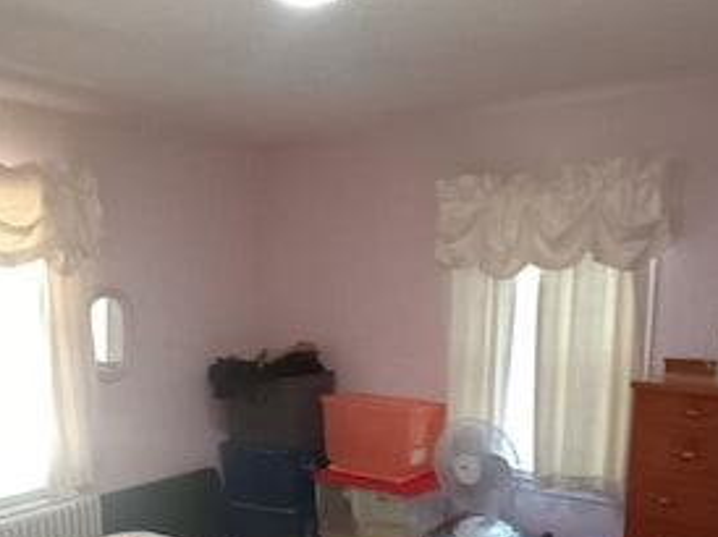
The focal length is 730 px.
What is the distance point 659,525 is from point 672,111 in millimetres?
1615

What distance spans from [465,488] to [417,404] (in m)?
0.49

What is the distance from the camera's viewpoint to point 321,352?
399cm

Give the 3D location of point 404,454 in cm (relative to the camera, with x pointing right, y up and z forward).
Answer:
(22, -91, 343)

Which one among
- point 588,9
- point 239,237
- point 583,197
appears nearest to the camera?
point 588,9

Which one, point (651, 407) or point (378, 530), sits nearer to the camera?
point (651, 407)

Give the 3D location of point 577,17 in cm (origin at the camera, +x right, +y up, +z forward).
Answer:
(60, 68, 232)

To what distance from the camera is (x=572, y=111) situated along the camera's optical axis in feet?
11.1

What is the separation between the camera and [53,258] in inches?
118

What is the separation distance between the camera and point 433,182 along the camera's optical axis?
12.1 ft

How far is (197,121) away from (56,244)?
936 millimetres

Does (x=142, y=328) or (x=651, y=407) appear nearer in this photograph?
(x=651, y=407)

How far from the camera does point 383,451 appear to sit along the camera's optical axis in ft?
11.4

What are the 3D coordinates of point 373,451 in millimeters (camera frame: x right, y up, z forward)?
(66, -918, 3494)

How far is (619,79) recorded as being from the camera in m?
3.07

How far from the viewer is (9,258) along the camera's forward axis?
9.27 feet

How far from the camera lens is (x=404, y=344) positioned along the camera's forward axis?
3733mm

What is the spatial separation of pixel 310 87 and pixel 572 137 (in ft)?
3.81

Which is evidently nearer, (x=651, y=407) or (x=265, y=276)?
(x=651, y=407)

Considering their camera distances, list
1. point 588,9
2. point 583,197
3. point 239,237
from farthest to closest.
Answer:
point 239,237, point 583,197, point 588,9

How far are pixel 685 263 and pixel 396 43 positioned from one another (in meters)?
1.48

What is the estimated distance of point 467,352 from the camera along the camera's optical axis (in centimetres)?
348

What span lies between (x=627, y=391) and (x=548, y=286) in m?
0.55
